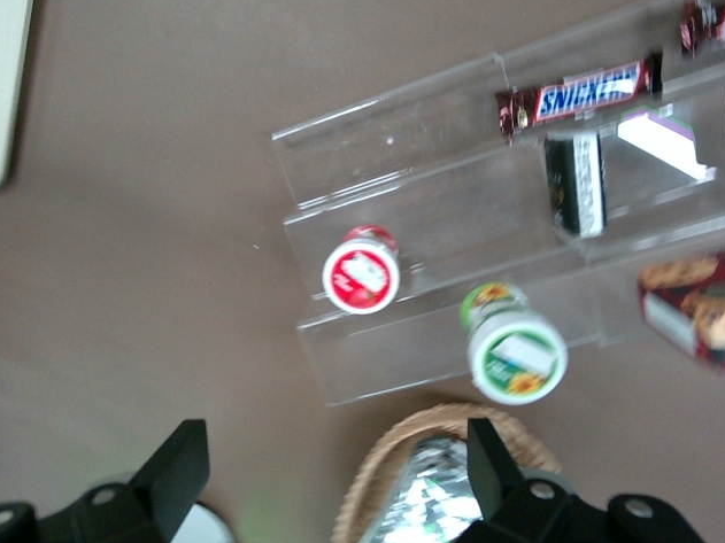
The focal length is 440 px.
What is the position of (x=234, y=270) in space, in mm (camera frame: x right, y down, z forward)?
(-147, -1, 512)

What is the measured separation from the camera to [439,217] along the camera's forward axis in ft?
1.556

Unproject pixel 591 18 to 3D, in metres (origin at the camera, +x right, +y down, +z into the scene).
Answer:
(0.216, -0.240, 0.412)

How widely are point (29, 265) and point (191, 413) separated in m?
0.266

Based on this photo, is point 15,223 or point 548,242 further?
point 15,223

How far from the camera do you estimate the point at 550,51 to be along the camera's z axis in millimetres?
422

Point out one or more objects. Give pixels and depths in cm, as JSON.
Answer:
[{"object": "green gum", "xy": [516, 351], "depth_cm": 26.5}]

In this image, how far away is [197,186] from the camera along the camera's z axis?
1.607ft

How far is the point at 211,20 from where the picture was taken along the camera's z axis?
0.442 m

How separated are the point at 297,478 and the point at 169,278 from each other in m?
0.307

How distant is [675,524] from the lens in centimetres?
8.4

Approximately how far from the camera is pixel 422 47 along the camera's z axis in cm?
43.2

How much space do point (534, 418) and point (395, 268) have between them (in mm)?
330

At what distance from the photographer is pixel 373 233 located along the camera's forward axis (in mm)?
375

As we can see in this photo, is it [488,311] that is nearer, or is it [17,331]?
[488,311]

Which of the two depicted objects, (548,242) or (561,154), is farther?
(548,242)

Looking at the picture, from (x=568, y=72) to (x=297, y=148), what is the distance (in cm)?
28.1

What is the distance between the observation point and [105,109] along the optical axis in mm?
476
